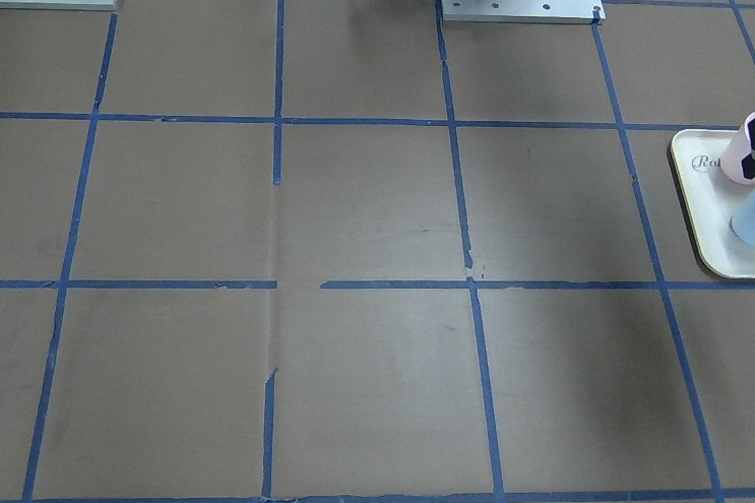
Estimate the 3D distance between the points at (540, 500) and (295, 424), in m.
0.270
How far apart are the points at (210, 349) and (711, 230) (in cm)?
65.0
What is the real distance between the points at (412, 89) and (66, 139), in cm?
47.6
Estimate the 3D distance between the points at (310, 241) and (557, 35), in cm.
51.5
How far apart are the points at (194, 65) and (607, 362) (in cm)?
66.5
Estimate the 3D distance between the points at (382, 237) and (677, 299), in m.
0.368
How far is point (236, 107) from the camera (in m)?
0.980
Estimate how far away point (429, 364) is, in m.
0.815
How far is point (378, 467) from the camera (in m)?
0.754
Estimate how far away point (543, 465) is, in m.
0.767
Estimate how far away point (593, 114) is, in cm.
99.9
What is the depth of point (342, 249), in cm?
88.1
